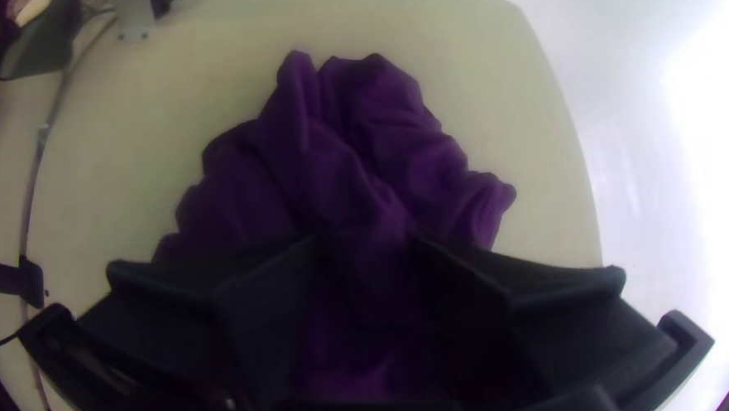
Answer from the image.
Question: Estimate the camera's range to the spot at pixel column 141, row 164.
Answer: 19.4 centimetres.

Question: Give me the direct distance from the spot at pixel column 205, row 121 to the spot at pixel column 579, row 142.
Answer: 55.3 centimetres.

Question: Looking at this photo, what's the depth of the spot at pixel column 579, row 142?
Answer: 38.8 centimetres.

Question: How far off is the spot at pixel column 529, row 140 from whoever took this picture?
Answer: 33.9 centimetres.

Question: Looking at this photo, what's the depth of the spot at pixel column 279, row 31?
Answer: 26.6 centimetres.

